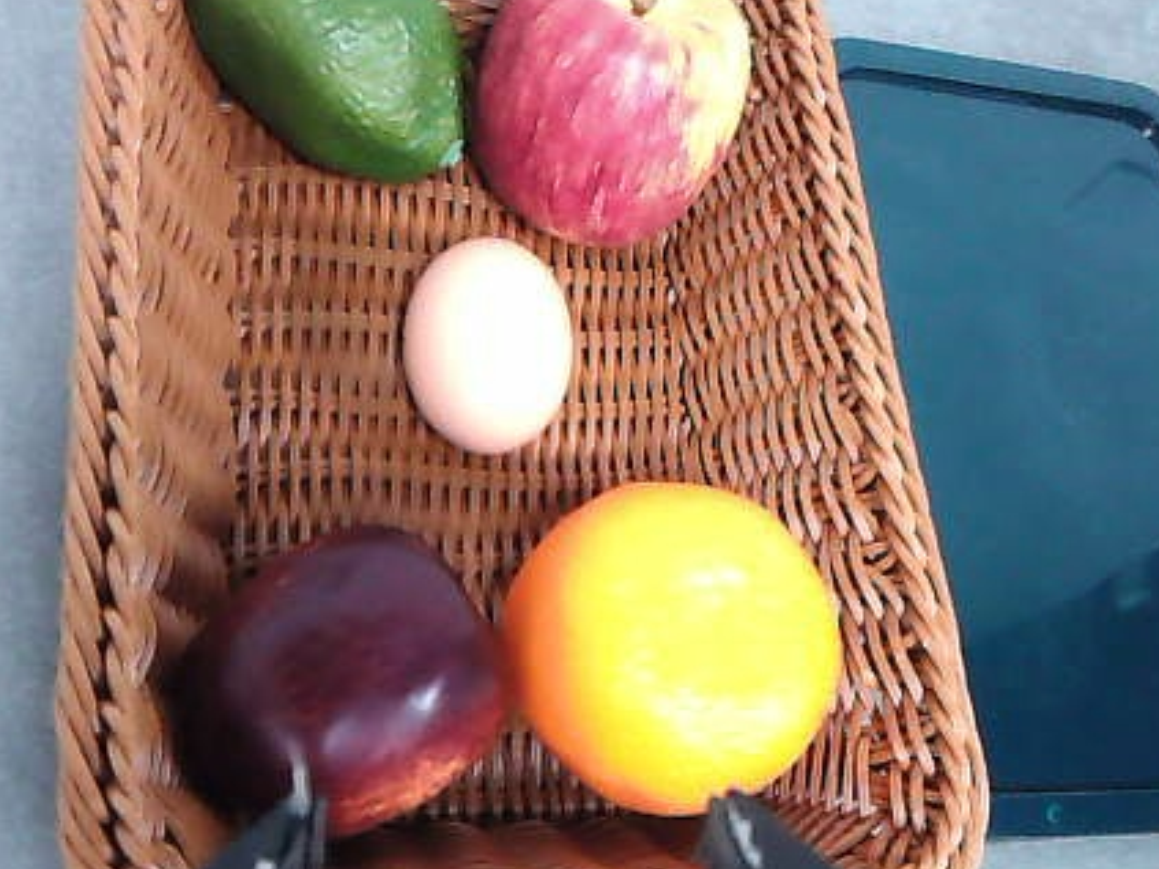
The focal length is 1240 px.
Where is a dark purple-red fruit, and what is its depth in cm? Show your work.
Location: (349, 664)
Edge pixels: (196, 784), (468, 598)
Size in the image = sqrt((468 - 196)^2 + (784 - 598)^2) = 330 px
Actual size ≈ 6.7 cm
Depth = focal length * actual size / size in the image = 1240 * 6.7 / 330 = 25.2 cm
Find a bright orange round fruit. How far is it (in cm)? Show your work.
Location: (672, 631)
Edge pixels: (567, 517), (779, 771)
Size in the image = sqrt((779 - 567)^2 + (771 - 517)^2) = 331 px
Actual size ≈ 7.3 cm
Depth = focal length * actual size / size in the image = 1240 * 7.3 / 331 = 27.3 cm
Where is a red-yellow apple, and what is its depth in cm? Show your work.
Location: (612, 83)
Edge pixels: (486, 52), (729, 138)
Size in the image = sqrt((729 - 486)^2 + (138 - 52)^2) = 258 px
Actual size ≈ 6.7 cm
Depth = focal length * actual size / size in the image = 1240 * 6.7 / 258 = 32.2 cm
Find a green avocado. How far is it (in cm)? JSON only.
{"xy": [332, 39], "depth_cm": 30.8}
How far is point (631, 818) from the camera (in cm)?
31.4
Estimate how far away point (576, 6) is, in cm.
30.8
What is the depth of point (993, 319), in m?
0.415
